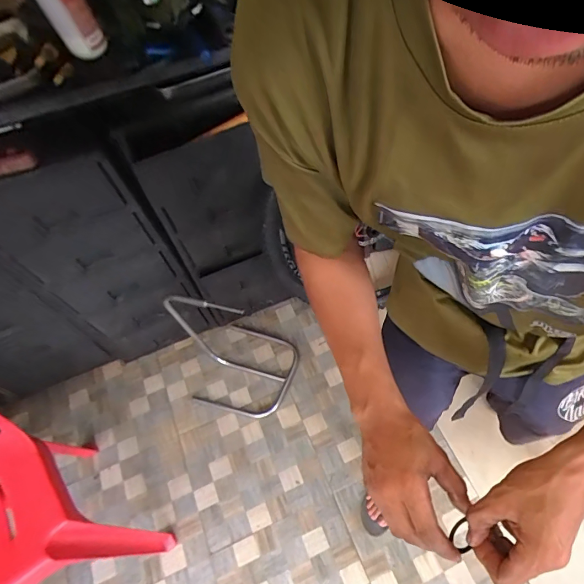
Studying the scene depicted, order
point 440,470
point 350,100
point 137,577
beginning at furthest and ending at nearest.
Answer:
1. point 137,577
2. point 440,470
3. point 350,100

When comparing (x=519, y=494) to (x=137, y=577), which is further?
(x=137, y=577)

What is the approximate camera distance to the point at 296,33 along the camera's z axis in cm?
24.8

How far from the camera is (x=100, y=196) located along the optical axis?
1118 millimetres

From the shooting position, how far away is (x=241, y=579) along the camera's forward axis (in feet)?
3.58

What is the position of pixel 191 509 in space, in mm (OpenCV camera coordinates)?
(-310, 683, 1244)

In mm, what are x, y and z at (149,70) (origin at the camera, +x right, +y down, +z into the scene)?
(-278, -439, 961)

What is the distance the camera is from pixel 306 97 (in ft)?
0.88

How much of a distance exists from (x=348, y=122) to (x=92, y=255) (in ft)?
3.76

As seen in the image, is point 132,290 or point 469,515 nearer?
point 469,515

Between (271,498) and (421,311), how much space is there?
0.94m

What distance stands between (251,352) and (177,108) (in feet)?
2.65

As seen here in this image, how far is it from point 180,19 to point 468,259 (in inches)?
36.71

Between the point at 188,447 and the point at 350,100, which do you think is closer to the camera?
the point at 350,100

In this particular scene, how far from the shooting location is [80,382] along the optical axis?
62.46 inches

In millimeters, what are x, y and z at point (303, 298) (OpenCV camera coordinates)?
(48, 30, 1410)

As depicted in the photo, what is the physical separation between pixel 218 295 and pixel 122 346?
386mm

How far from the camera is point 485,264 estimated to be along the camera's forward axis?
0.31 meters

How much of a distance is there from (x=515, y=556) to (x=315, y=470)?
3.336 ft

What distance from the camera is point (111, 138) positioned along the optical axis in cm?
109.4

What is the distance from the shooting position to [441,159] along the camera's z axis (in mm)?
242

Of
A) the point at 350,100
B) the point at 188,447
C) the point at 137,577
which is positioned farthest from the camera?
the point at 188,447

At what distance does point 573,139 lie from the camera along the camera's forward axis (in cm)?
19.4
